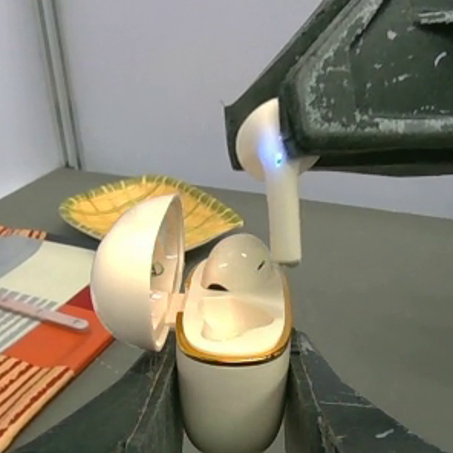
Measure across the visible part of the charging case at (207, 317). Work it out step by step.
Real span ≈ 5.1 cm
Edge pixels: (129, 212), (282, 418)
Apparent span = √((282 − 129)² + (418 − 212)²) = 257 px
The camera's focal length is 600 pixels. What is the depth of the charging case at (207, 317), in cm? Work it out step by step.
Distance from the camera = focal length × real span ÷ apparent span = 600 × 5.1 ÷ 257 = 11.9 cm
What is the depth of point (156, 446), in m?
0.092
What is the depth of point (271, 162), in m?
0.108
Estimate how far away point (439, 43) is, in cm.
11.7
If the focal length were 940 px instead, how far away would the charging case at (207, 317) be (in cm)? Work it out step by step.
Distance from the camera = focal length × real span ÷ apparent span = 940 × 5.1 ÷ 257 = 18.7 cm
